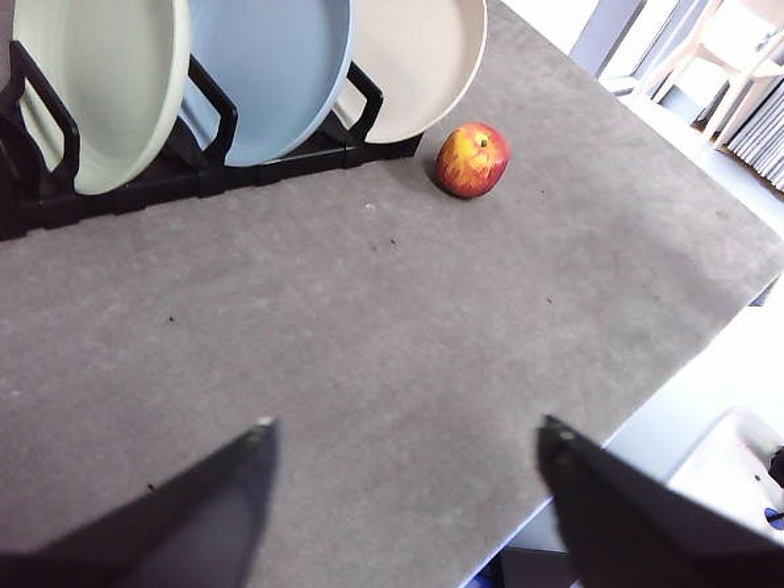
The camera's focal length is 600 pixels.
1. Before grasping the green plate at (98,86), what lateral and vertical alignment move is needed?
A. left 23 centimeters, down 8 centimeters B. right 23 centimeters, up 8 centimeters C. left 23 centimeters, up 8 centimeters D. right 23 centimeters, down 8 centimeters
C
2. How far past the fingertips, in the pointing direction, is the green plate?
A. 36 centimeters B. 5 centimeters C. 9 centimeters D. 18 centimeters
A
